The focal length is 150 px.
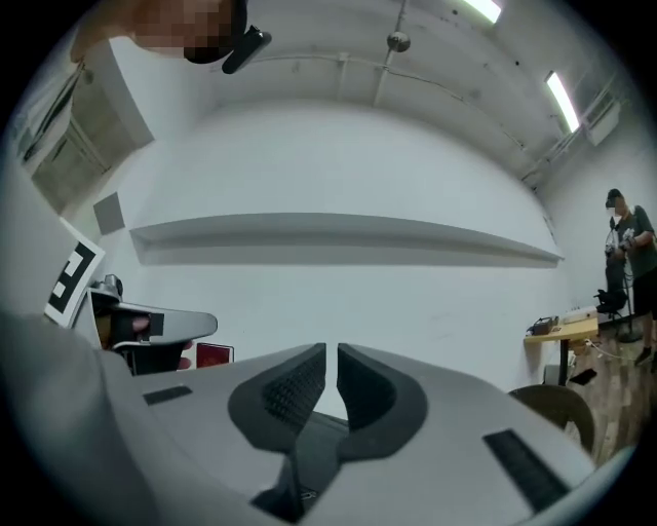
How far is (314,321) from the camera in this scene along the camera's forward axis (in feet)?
1.95

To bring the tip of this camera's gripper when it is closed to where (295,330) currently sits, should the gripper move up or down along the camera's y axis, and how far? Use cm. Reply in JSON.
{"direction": "down", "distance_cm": 20.2}

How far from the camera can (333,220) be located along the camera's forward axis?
0.62m

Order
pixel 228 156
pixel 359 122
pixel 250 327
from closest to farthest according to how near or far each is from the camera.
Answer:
1. pixel 250 327
2. pixel 228 156
3. pixel 359 122

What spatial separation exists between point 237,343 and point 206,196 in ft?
2.12

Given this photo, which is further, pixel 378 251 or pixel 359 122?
pixel 359 122

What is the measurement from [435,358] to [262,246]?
96.9 centimetres

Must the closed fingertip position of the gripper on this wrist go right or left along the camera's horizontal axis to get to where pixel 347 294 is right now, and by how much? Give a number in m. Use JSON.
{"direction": "right", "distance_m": 0.078}

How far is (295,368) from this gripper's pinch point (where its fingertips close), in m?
0.04

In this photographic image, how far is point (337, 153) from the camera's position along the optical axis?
72.9 cm

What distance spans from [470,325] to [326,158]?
3.901ft

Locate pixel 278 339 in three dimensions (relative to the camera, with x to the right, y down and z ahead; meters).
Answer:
(-0.203, 0.290, 0.555)

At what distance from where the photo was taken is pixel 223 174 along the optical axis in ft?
1.99

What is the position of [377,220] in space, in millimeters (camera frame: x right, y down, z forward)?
(196, -189, 625)

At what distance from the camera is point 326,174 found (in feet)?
2.16

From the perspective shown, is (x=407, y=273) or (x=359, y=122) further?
(x=359, y=122)

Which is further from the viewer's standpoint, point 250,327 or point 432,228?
point 432,228

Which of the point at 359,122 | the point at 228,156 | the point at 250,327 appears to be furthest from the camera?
the point at 359,122

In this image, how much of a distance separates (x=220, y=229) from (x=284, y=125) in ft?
2.68

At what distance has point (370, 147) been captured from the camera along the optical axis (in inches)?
31.35

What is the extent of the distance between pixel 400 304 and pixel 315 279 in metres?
0.40

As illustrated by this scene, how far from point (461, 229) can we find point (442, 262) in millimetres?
207

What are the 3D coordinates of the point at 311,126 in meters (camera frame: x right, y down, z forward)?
(-0.128, -0.921, 0.825)

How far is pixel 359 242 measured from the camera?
73.1cm

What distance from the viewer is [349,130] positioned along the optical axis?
852 millimetres

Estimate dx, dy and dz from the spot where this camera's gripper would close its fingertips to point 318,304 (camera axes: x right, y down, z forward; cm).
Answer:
(-4.2, 10.7, 51.1)

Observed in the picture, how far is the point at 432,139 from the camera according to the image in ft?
3.42
